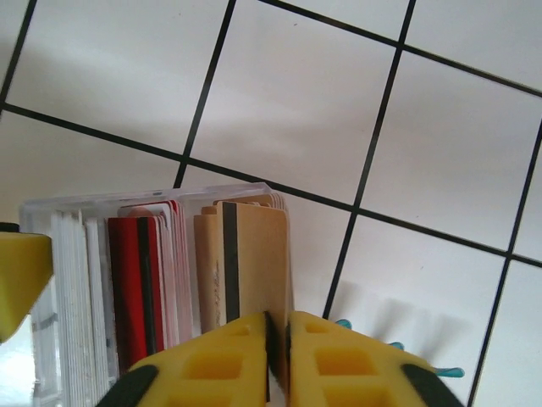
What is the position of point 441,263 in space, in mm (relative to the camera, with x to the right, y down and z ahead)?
(101, 33, 197)

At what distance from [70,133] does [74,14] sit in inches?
2.51

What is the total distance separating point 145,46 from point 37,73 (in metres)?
0.058

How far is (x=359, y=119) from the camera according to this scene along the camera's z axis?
0.630 ft

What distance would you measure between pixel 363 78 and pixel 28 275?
18.7 cm

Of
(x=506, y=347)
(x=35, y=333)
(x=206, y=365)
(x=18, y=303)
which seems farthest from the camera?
(x=506, y=347)

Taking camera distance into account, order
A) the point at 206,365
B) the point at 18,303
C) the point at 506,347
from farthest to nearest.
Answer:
the point at 506,347 > the point at 18,303 > the point at 206,365

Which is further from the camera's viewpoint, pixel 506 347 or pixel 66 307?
pixel 506 347

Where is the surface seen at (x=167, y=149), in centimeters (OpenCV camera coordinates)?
(-5.6, -3.1, 18.2)

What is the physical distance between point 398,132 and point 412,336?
11.9 cm

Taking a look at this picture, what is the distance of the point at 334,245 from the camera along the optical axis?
191 mm

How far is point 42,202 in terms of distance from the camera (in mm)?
175

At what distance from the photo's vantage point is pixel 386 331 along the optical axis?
0.193m

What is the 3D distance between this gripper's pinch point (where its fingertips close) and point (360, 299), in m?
0.112

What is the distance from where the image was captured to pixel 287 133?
0.618 ft

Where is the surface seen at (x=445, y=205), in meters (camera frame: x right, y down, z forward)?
(0.104, -0.001, 0.197)

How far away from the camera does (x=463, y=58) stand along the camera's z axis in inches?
7.80

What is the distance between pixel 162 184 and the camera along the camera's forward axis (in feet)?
0.596

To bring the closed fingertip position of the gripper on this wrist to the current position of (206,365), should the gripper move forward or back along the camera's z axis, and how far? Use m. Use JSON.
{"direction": "back", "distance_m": 0.023}

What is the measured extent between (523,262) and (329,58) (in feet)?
0.557

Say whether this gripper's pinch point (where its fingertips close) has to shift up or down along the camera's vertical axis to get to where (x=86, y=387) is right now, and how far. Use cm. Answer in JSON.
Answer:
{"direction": "down", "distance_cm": 3.3}

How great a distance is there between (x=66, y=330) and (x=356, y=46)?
20.0 centimetres

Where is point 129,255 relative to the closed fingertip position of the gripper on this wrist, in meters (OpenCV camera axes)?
(-0.058, -0.015, 0.039)

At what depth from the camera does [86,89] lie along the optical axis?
17.8 cm

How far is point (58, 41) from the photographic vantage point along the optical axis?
177 millimetres

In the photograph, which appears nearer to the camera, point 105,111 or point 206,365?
point 206,365

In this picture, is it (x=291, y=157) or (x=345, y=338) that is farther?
(x=291, y=157)
